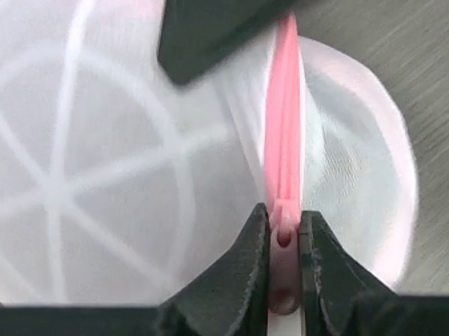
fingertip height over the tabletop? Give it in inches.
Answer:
7.2 in
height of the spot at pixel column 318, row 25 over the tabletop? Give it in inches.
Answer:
0.0 in
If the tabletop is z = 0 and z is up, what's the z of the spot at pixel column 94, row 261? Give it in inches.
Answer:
5.8 in
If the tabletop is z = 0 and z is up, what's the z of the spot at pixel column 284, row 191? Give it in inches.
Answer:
7.5 in
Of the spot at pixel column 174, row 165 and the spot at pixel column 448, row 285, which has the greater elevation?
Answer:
the spot at pixel column 174, row 165
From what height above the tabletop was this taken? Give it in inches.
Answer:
13.1 in
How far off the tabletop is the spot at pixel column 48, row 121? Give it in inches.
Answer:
6.3 in
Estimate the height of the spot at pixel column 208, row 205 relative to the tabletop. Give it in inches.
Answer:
6.5 in
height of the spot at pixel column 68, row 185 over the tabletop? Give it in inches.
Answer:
6.1 in
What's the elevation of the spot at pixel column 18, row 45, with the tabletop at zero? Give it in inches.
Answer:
6.5 in
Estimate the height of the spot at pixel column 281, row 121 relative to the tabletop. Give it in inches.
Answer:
7.5 in
